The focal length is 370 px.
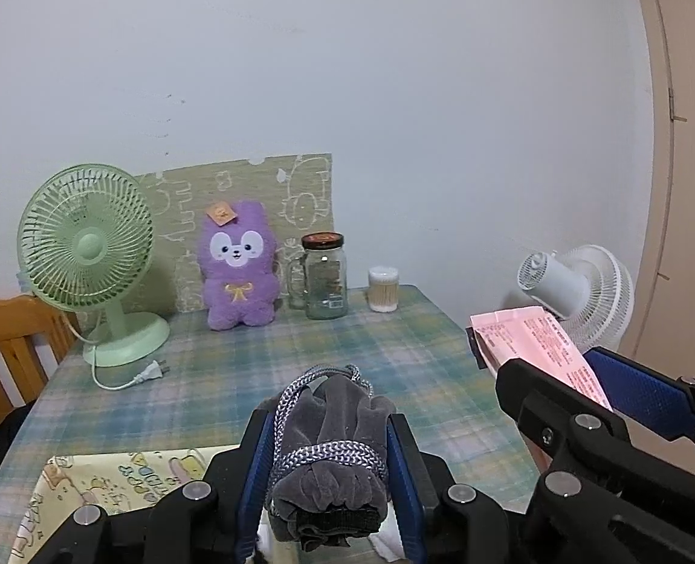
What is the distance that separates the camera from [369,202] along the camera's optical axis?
74.9 centimetres

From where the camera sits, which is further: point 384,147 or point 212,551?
point 384,147

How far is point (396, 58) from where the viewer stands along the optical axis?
25.79 inches

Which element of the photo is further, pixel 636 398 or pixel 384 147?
pixel 384 147

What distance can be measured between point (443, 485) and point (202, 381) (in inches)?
19.08

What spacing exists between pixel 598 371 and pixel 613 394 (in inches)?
0.46

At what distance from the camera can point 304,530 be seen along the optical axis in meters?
0.092

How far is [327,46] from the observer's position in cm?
61.4

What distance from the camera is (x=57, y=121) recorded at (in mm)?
505

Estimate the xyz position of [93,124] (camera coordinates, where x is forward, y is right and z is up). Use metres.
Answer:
(0.536, -0.467, 0.317)

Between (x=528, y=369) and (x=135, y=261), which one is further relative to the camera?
(x=135, y=261)

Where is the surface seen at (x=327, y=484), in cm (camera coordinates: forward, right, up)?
(9.2, -0.5, -5.6)

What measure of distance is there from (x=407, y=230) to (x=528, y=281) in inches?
11.38

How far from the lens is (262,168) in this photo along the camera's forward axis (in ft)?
2.192

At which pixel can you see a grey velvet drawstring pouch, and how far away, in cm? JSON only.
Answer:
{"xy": [329, 462], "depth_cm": 9.7}

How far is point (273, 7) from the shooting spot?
0.557 m

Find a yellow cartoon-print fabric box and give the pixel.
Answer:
(92,498)

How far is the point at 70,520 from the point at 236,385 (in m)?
0.449

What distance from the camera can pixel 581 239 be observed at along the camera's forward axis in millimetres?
938
